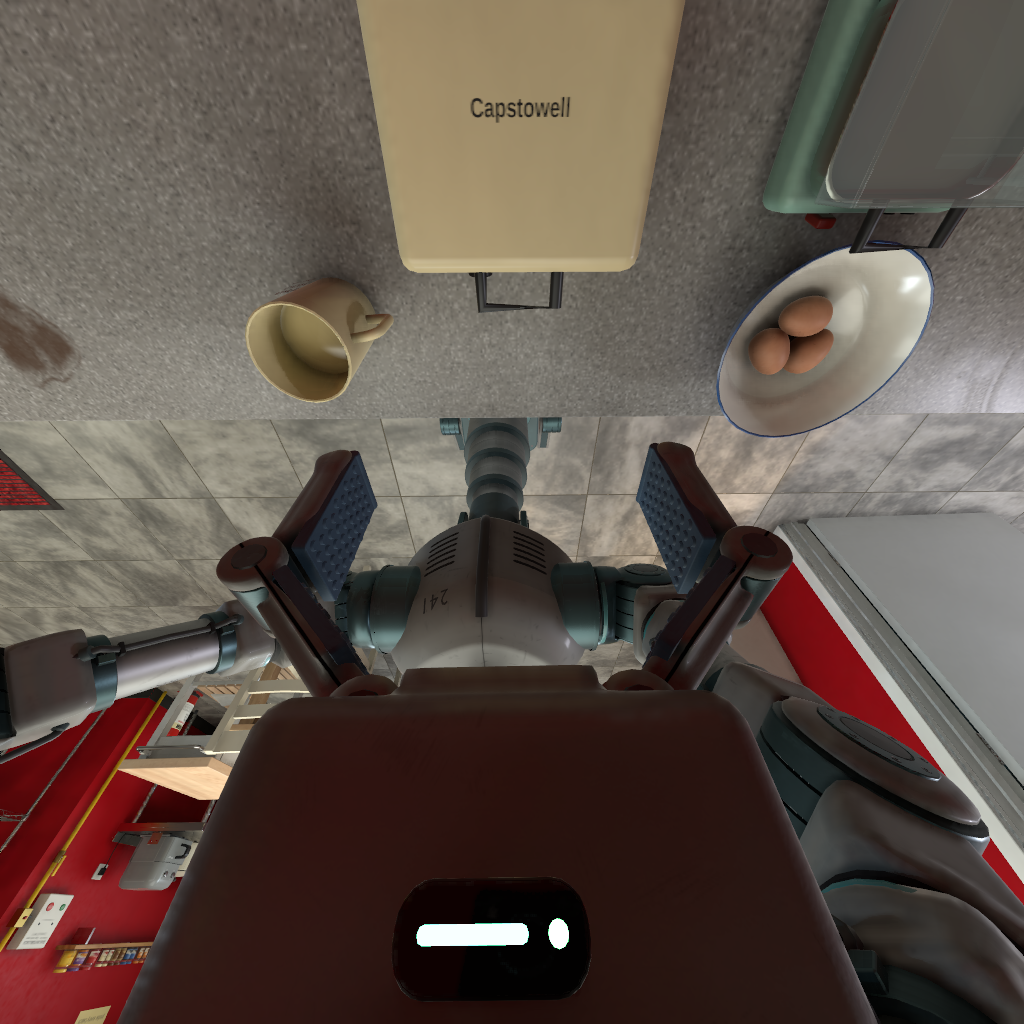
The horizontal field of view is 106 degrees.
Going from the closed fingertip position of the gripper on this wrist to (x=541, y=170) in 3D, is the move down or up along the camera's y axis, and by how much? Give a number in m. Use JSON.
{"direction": "up", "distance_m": 0.244}

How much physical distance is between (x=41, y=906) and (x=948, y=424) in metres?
5.703

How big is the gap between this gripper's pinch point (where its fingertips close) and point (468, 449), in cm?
81.0

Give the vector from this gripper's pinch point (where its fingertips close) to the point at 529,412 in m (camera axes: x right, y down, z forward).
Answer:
(0.029, -0.135, 0.434)

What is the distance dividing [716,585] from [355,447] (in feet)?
5.822

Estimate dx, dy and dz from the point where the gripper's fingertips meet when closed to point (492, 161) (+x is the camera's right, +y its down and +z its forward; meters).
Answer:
(-0.012, -0.248, 0.149)

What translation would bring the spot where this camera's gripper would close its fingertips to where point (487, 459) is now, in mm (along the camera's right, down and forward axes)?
(-51, -100, 691)

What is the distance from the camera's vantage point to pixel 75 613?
252.0cm

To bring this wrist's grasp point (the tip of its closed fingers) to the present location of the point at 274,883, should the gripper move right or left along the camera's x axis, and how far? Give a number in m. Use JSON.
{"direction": "left", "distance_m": 0.023}

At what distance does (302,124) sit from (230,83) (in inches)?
2.42

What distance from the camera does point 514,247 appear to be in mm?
320

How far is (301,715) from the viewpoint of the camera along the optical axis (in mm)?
53

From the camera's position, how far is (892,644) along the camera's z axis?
1496mm

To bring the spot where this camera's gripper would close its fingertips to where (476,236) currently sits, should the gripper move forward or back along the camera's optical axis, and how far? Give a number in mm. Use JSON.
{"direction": "forward", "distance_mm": 179}

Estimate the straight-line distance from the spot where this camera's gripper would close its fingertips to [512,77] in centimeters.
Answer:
30.4

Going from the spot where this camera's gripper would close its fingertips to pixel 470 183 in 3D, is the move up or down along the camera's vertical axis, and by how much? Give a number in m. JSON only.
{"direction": "up", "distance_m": 0.239}

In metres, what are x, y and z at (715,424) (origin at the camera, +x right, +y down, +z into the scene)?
(0.860, -0.370, 1.612)

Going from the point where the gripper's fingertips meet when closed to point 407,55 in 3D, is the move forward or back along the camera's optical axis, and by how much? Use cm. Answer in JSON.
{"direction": "forward", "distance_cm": 11.4}

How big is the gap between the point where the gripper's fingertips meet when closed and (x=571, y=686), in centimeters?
8.7

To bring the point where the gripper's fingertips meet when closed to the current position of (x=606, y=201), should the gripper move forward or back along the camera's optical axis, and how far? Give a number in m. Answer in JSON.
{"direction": "forward", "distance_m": 0.165}
